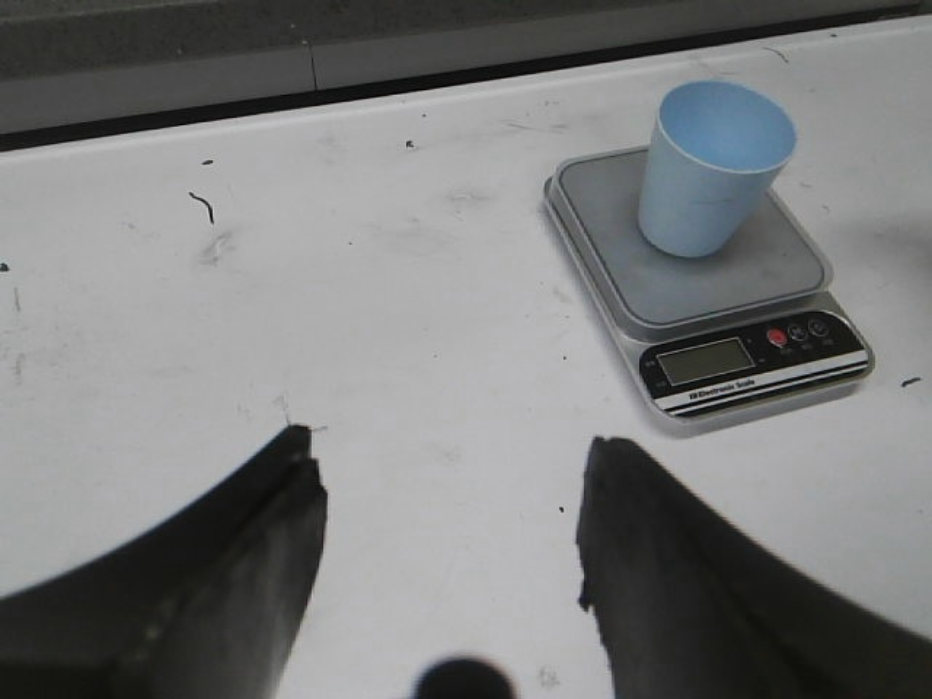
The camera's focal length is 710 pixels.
Suppose the picture is rotated 270 degrees clockwise. Is the scale at (x=730, y=335) then in the top or bottom half? -> top
Suppose I mirror this picture across its horizontal axis. Would the cup then appear on the left or right? -> right
